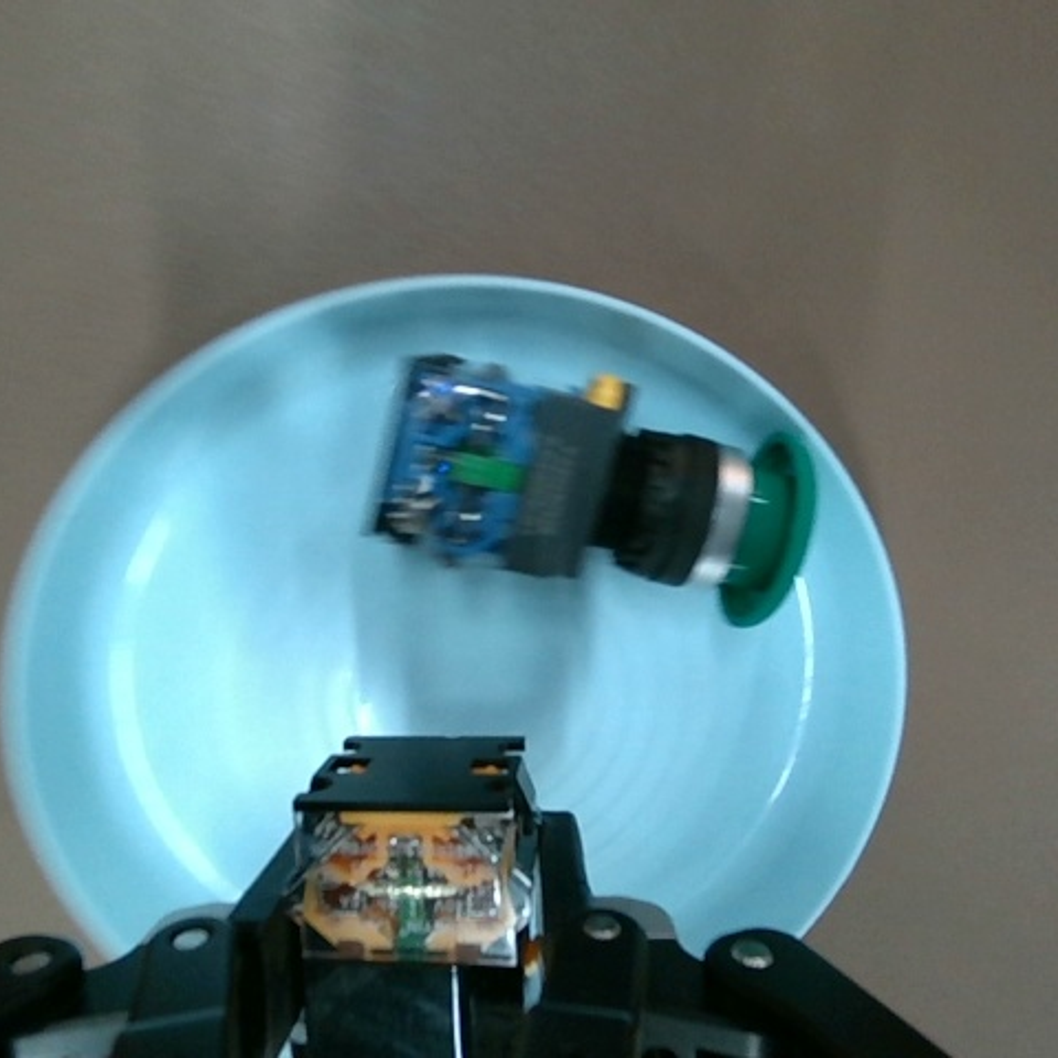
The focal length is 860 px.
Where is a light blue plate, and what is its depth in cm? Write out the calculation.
Location: (212, 627)
Edge pixels: (9, 618), (897, 611)
Span in the image = √((897 - 9)² + (618 - 611)²) = 888 px
Actual span ≈ 17.6 cm
Depth = focal length × actual span / span in the image = 860 × 17.6 / 888 = 17.0 cm
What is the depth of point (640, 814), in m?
0.204
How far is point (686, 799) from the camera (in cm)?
20.4
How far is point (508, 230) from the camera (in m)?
0.171
